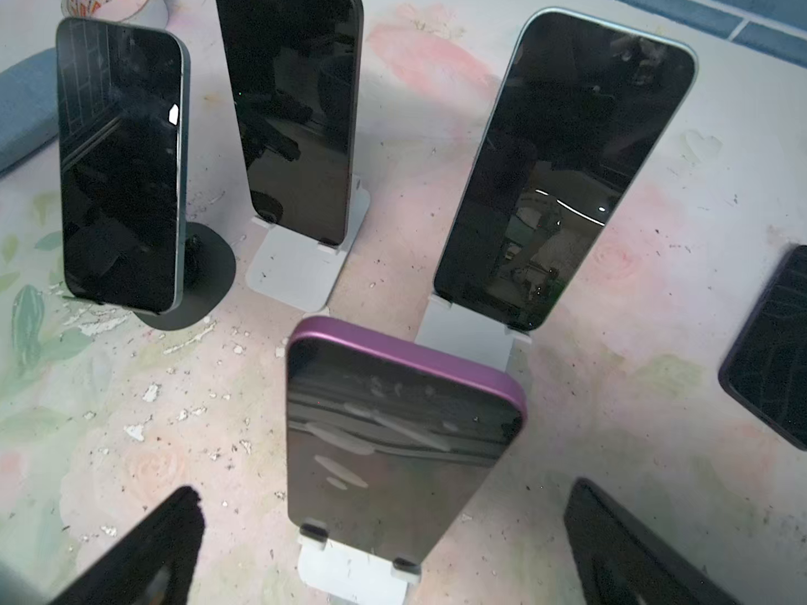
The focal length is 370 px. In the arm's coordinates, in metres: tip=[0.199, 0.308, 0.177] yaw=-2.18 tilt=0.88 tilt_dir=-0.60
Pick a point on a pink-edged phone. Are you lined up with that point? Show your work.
Pink-edged phone: at (404, 419)
Going straight down, the gripper lands at: (377, 488)
Error right in the image ≈ 0.009 m
Error up in the image ≈ 0.020 m
Image right, in the arm's axes = (cos(yaw), sin(yaw)) = (cos(-2.18), sin(-2.18)) = (-0.572, -0.820)
Image up, in the arm's axes = (-sin(yaw), cos(yaw)) = (0.820, -0.572)
Move = error right * image right + error up * image up = 0.009 * (-0.572, -0.820) + 0.020 * (0.820, -0.572) = (0.011, -0.019) m
Goal = tip + move = (0.199, 0.308) + (0.011, -0.019) = (0.210, 0.289) m
Length of the move = sqrt(0.011^2 + (-0.019)^2) = 0.022 m
Lined up (within 0.02 m)? 0.022 >= 0.02, so no
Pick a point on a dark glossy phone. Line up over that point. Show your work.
Dark glossy phone: at (120, 66)
Going straight down, the gripper lands at: (377, 488)
Error right in the image ≈ -0.133 m
Error up in the image ≈ 0.189 m
Image right, in the arm's axes = (cos(yaw), sin(yaw)) = (cos(-2.18), sin(-2.18)) = (-0.572, -0.820)
Image up, in the arm's axes = (-sin(yaw), cos(yaw)) = (0.820, -0.572)
Move = error right * image right + error up * image up = -0.133 * (-0.572, -0.820) + 0.189 * (0.820, -0.572) = (0.231, 0.001) m
Goal = tip + move = (0.199, 0.308) + (0.231, 0.001) = (0.430, 0.309) m
Length of the move = sqrt(0.231^2 + 0.001^2) = 0.231 m
Lined up already (within 0.02 m)? 0.231 >= 0.02, so no
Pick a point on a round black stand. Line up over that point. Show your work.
Round black stand: at (209, 253)
Going straight down, the gripper lands at: (377, 488)
Error right in the image ≈ -0.136 m
Error up in the image ≈ 0.154 m
Image right, in the arm's axes = (cos(yaw), sin(yaw)) = (cos(-2.18), sin(-2.18)) = (-0.572, -0.820)
Image up, in the arm's axes = (-sin(yaw), cos(yaw)) = (0.820, -0.572)
Move = error right * image right + error up * image up = -0.136 * (-0.572, -0.820) + 0.154 * (0.820, -0.572) = (0.204, 0.023) m
Goal = tip + move = (0.199, 0.308) + (0.204, 0.023) = (0.403, 0.331) m
Length of the move = sqrt(0.204^2 + 0.023^2) = 0.205 m
Lined up already (within 0.02 m)? 0.205 >= 0.02, so no
